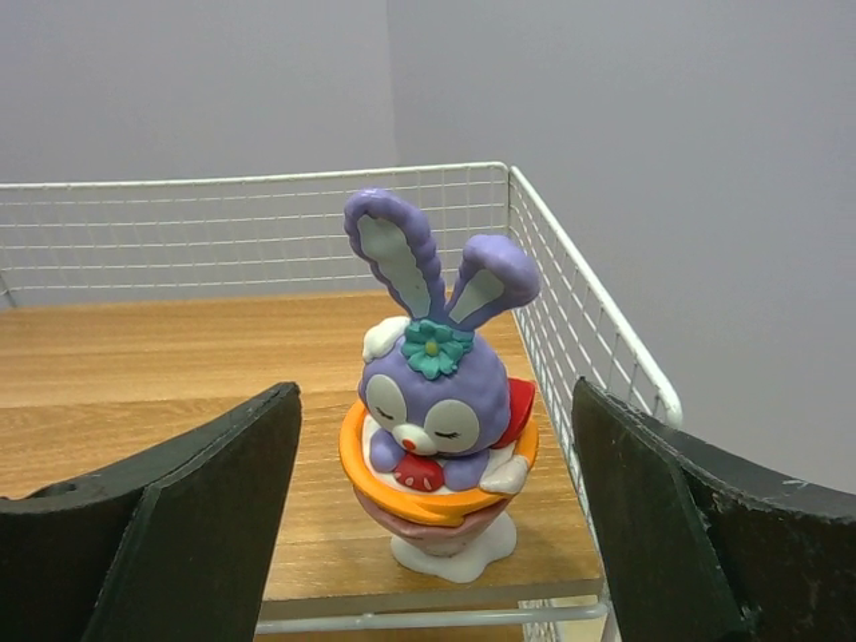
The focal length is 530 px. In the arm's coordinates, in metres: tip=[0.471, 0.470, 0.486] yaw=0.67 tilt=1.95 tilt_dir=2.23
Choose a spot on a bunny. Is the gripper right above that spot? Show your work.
Bunny: pixel (432, 387)
Going straight down, the gripper lands at: (438, 509)
Error right in the image ≈ 0.001 m
Error up in the image ≈ -0.028 m (measured in the arm's xy plane; from this camera angle, the point appears above the landing spot)
Image right, in the arm's axes = (cos(yaw), sin(yaw)) = (cos(0.67), sin(0.67)) = (0.784, 0.621)
Image up, in the arm's axes = (-sin(yaw), cos(yaw)) = (-0.621, 0.784)
Move = error right × image right + error up × image up = 0.001 × (0.784, 0.621) + (-0.028) × (-0.621, 0.784) = (0.018, -0.021) m
New position = tip + move = (0.471, 0.470) + (0.018, -0.021) = (0.489, 0.449) m
Length of the move = √(0.018² + (-0.021)²) = 0.028 m
Lined up (within 0.02 m)? 0.028 ≥ 0.02, so no
